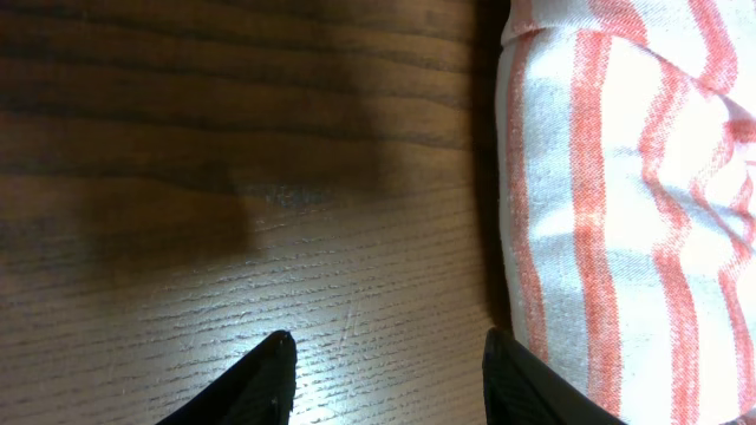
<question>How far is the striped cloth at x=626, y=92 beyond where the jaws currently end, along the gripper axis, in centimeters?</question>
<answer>6.3 cm</answer>
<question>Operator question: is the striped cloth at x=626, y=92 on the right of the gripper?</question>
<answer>Yep</answer>
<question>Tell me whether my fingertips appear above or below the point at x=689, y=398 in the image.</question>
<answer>Above</answer>
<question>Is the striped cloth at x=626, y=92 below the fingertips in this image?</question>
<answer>Nope</answer>
